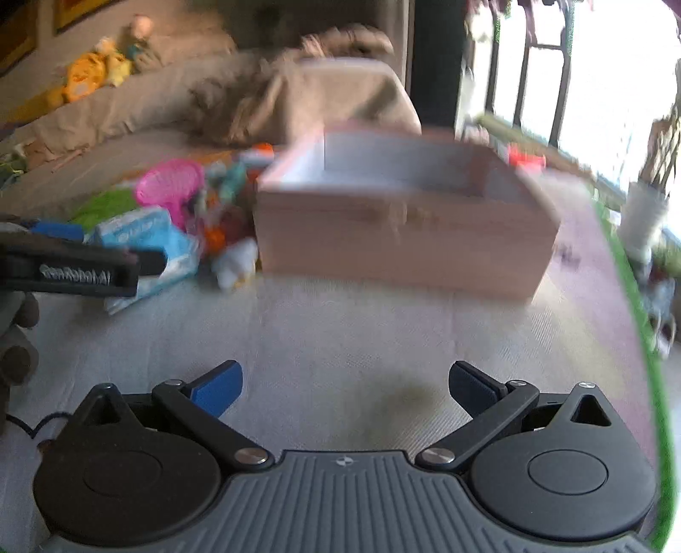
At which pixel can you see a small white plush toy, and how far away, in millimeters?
[236,262], 214 millimeters

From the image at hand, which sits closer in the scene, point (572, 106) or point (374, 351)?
point (374, 351)

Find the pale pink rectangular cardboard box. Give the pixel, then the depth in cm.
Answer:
(400, 238), 20.1 cm

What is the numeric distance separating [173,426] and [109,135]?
1594 mm

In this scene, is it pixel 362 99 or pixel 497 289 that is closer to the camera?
pixel 497 289

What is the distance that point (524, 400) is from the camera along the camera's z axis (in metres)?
0.074

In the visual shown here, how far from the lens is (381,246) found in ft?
0.684

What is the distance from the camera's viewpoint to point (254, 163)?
32.2 centimetres

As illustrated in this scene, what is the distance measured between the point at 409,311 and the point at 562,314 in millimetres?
125

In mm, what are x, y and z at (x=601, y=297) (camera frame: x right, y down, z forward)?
(223, 9, 208)

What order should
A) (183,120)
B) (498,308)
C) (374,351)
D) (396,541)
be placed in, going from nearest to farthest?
(396,541)
(374,351)
(498,308)
(183,120)

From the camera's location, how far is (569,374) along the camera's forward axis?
0.529 feet

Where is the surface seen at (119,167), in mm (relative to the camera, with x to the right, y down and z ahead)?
(-632, -336, 683)

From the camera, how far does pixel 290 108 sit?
58.2cm

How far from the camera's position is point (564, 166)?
6.369 ft

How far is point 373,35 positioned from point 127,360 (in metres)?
0.932

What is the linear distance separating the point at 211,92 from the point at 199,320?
3.022 feet

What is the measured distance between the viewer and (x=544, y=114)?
2.226 meters

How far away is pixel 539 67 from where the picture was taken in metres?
2.047
